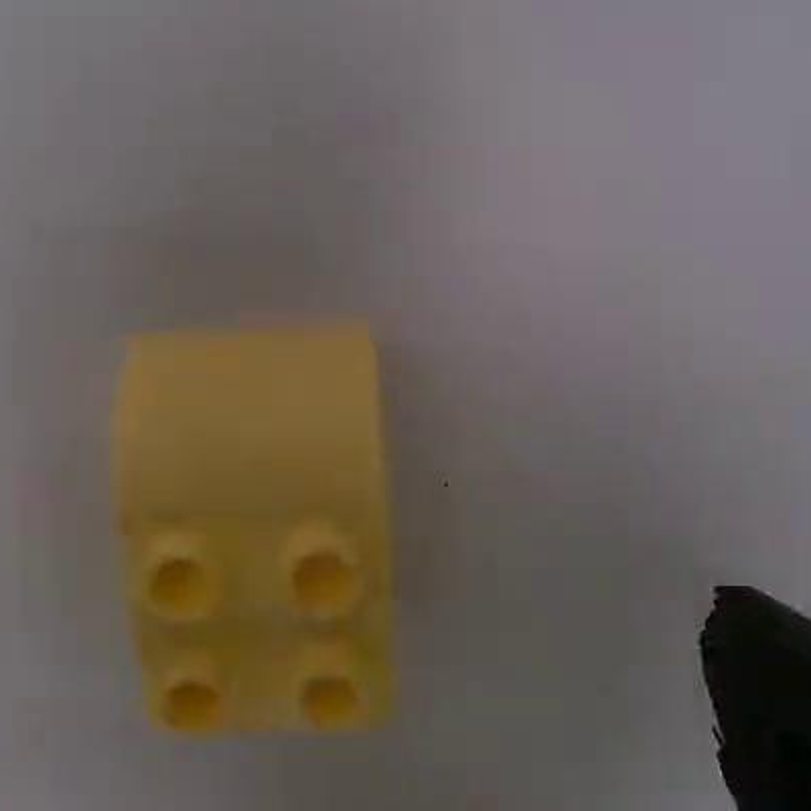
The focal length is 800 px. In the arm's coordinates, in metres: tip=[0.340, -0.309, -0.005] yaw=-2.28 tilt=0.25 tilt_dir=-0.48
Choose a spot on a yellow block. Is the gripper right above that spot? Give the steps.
Yellow block: pixel (260, 536)
Spot straight below the gripper: (325, 635)
Error right in the picture ≈ -0.007 m
Error up in the picture ≈ 0.014 m
Picture right, in the arm's axes = (cos(yaw), sin(yaw)) = (cos(-2.28), sin(-2.28)) = (-0.651, -0.759)
Picture up, in the arm's axes = (-sin(yaw), cos(yaw)) = (0.759, -0.651)
Move = error right · picture right + error up · picture up = -0.007 · (-0.651, -0.759) + 0.014 · (0.759, -0.651) = (0.015, -0.004) m
New position = tip + move = (0.340, -0.309) + (0.015, -0.004) = (0.355, -0.313) m
Length of the move = √(0.015² + (-0.004)²) = 0.016 m
Lined up (within 0.02 m)? 0.016 < 0.02, so yes
